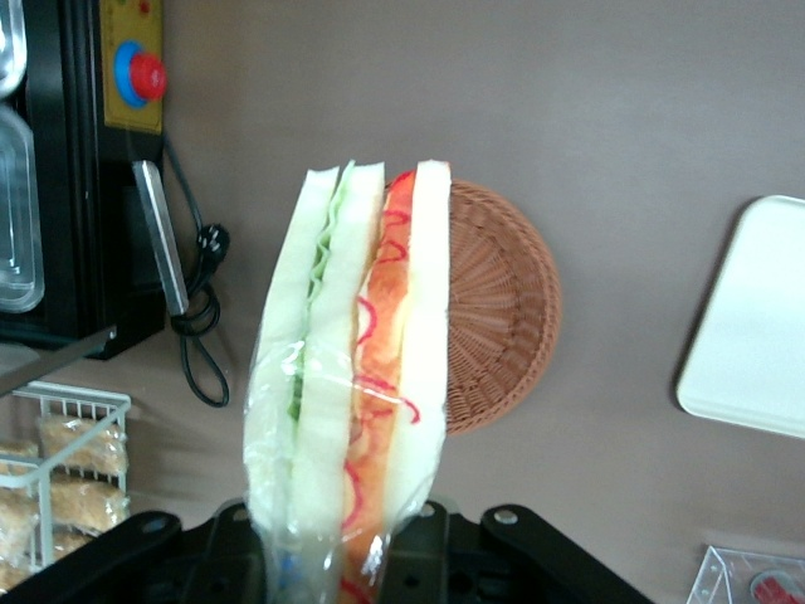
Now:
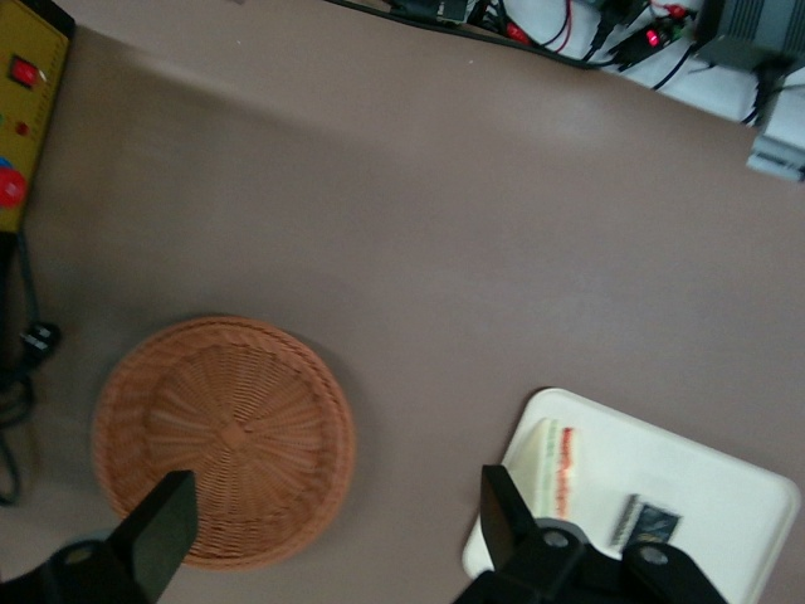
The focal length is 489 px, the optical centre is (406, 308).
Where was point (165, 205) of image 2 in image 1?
[301, 70]
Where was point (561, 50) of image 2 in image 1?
out of view
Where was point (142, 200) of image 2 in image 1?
[276, 70]
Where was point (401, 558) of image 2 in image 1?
[608, 404]
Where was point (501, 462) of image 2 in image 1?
[711, 290]
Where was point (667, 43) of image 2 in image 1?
out of view
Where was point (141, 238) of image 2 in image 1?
[284, 114]
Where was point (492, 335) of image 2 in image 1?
[692, 147]
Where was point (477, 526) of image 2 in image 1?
[688, 363]
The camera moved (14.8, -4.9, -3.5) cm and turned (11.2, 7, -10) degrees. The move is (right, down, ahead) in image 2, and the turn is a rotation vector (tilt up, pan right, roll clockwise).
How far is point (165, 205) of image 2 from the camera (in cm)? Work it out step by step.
In image 1: (301, 70)
Lens distortion: small
Corrected for the turn = (301, 70) rotated by (-11.2, -7, 10) degrees = (281, 156)
Disparity in x = 281 - 165 = 116 px
Pixels from centre = 281 - 406 = -125 px
Depth = (focal length * move right - pixels from centre * move ahead) / disparity = (489 * 14.8 - (-125) * (-3.5)) / 116 = (7237.2 - 437.5) / 116 = 6799.7 / 116 = 58.6 cm
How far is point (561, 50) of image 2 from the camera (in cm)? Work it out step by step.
In image 1: out of view, so can't triangulate
Depth ~ 58.1 cm
